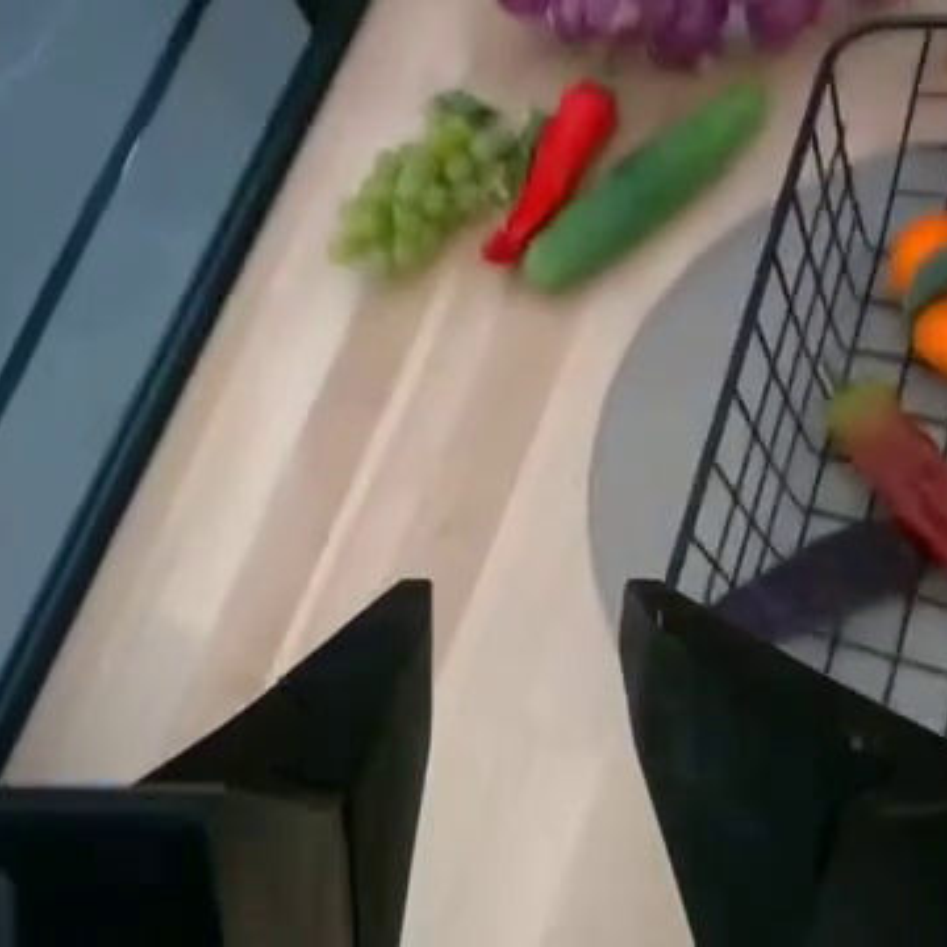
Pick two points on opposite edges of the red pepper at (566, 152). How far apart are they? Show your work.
Physical span ~ 12.1 cm
Endpoints: (505, 265), (602, 87)
Span in pixels = sqrt((602 - 505)**2 + (265 - 87)**2) = 203 px
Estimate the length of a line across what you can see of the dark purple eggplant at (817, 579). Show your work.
Physical span ~ 3.2 cm
Endpoints: (805, 548), (833, 619)
Span in pixels = sqrt((833 - 805)**2 + (619 - 548)**2) = 76 px
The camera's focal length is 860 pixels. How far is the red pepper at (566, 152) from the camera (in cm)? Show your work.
Distance = focal length * physical span / span in pixels = 860 * 12.1 / 203 = 51.3 cm
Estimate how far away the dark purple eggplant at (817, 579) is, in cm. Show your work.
Distance = focal length * physical span / span in pixels = 860 * 3.2 / 76 = 36.2 cm
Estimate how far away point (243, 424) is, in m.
0.543
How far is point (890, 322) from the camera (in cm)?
44.3
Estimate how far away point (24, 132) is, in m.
2.157
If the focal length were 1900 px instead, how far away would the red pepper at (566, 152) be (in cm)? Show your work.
Distance = focal length * physical span / span in pixels = 1900 * 12.1 / 203 = 113.3 cm
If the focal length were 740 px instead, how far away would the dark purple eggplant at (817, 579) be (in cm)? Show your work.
Distance = focal length * physical span / span in pixels = 740 * 3.2 / 76 = 31.2 cm
